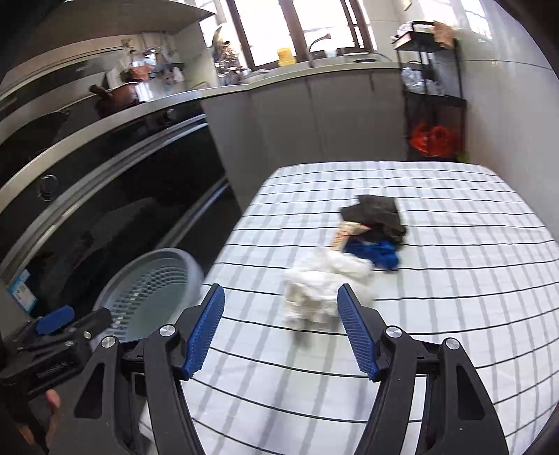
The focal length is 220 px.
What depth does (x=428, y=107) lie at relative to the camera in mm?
800

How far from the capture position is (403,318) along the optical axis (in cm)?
19.8

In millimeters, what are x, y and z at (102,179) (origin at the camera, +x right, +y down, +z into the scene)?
(-449, -148, 385)

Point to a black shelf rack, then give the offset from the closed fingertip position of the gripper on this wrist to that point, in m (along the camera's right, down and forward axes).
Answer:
(433, 94), offset (0.625, -0.627, 0.428)

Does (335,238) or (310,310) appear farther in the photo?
(335,238)

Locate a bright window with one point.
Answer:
(307, 27)

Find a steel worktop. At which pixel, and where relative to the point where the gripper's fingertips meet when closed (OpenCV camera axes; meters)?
(223, 91), offset (-0.273, -0.738, 0.695)

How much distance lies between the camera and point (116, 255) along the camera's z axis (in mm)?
434

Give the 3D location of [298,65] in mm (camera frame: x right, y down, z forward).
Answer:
(142, -1365, 1292)

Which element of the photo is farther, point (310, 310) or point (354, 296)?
point (310, 310)

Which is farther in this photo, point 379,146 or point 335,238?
point 379,146

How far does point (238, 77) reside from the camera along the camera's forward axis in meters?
1.30

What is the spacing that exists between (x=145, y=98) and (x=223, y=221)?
1.01m

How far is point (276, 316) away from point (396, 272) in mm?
164

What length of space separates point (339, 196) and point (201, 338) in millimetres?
407

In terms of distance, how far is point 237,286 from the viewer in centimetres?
30.3

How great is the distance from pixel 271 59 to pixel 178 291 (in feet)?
6.48

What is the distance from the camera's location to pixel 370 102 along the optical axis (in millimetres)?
932

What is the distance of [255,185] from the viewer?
118.3 cm

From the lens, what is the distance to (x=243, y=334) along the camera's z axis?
0.24m
